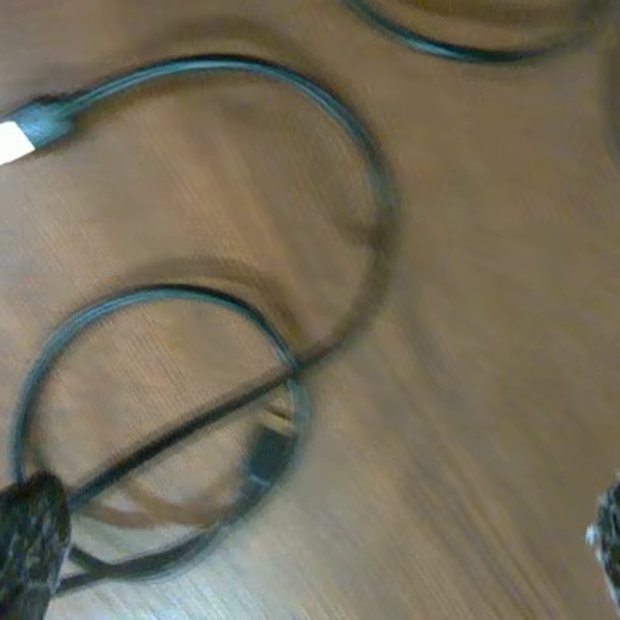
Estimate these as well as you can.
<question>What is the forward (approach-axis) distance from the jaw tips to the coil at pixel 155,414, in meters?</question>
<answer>0.116m</answer>
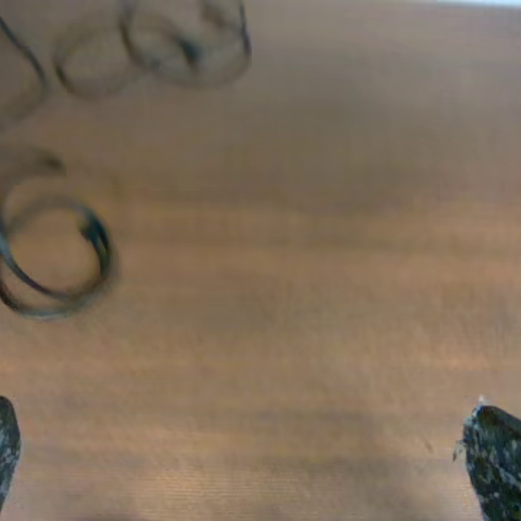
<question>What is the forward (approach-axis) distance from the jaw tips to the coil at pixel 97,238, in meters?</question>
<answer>0.347m</answer>
